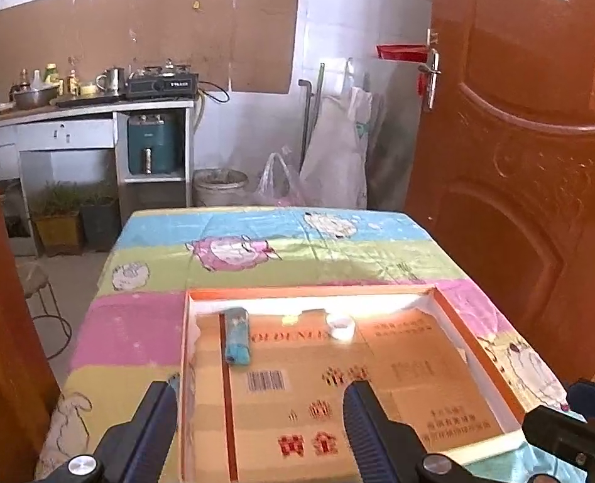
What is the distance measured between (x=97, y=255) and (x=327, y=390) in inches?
67.90

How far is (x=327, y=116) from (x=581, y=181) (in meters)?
1.220

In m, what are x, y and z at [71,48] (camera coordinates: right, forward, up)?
(-1.206, 1.681, 1.128)

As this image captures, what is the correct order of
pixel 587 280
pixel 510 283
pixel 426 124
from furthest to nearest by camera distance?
pixel 426 124, pixel 510 283, pixel 587 280

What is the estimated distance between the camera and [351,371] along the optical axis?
349mm

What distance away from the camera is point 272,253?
56.3 cm

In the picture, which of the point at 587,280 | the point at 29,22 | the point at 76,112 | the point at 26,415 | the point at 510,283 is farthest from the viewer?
the point at 29,22

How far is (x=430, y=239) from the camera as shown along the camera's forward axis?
0.680 metres

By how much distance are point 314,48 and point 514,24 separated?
1506 mm

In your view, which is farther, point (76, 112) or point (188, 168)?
point (188, 168)

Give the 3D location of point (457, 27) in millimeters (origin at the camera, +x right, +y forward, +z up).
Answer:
(442, 874, 595)

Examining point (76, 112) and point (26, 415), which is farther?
point (76, 112)

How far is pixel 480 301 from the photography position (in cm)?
51.1

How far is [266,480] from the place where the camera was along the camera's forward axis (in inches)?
8.43

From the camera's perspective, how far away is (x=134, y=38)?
5.769ft

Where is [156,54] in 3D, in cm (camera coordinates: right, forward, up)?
(-73.3, 182.5, 103.9)

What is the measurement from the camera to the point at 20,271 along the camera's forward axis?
1.082 m

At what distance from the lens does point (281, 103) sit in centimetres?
207.8

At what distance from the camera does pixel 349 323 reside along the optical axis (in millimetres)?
413

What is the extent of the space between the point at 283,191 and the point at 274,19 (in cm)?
113.6

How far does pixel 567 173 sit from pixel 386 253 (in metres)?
0.413

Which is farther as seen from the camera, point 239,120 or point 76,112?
point 239,120

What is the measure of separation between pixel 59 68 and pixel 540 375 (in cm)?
237.8
